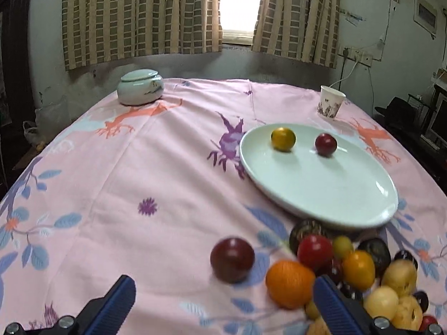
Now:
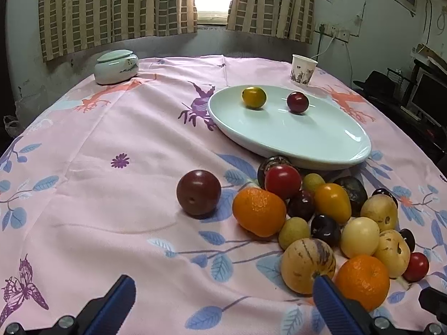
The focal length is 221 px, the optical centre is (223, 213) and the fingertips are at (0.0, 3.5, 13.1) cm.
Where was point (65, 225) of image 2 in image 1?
[93, 279]
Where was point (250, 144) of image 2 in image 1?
[283, 202]
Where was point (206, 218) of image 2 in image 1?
[238, 283]
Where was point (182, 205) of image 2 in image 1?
[216, 272]
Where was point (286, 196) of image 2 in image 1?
[317, 266]
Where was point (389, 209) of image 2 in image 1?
[410, 276]
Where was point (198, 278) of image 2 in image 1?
out of view
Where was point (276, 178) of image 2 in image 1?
[310, 251]
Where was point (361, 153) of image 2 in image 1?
[388, 210]
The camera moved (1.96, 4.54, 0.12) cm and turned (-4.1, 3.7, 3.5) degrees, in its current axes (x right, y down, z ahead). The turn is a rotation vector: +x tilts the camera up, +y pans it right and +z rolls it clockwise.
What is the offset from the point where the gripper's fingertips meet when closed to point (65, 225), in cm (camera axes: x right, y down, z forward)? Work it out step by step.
Same point in image 1: (93, 279)
Lens distortion: too large to triangulate
Depth ≈ 17.8 cm
Right of the camera ≈ -15.6 cm
Down from the camera ≈ 1.2 cm
From the fingertips = (right, down, depth) - fingertips = (-15.6, 1.2, 17.8) - (0.0, 3.5, 13.1) = (-15.6, -2.3, 4.7) cm
Between the fingers? no
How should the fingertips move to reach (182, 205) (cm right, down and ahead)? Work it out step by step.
Same point in image 1: (216, 272)
Lens distortion: small
Without the rotation = (216, 272) rotated by (4.1, -3.7, -3.5) degrees = (205, 256)
Shift in y = 256 - 205 = 51 px
Pixels from centre = 256 - 213 = 43 px
Depth = (focal length × move down - pixels from centre × move ahead) / shift = (221 × 4.54 - 43 × 0.12) / 51 = (1003.34 - 5.16) / 51 = 998.18 / 51 = 19.6 cm
Right of the camera = (x - centre x) × depth / focal length = (182 - 223) × 19.6 / 221 = -3.6 cm
Down from the camera = (y - centre y) × depth / focal length = (205 - 213) × 19.6 / 221 = -0.7 cm
From the fingertips = (right, down, depth) - fingertips = (-3.6, -0.7, 19.6) - (0.0, 3.5, 13.1) = (-3.6, -4.2, 6.5) cm
Between the fingers? no
